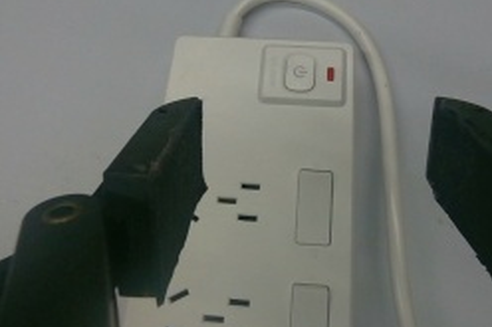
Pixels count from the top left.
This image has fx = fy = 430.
To fit around the switch at (314,209), the fingers should spread 1.3 cm.
Seen from the camera, the switch at (314,209) lies at a depth of 17.3 cm.
As the crow flies, the power strip at (260,280) to the switch at (314,209) is 3.4 cm.
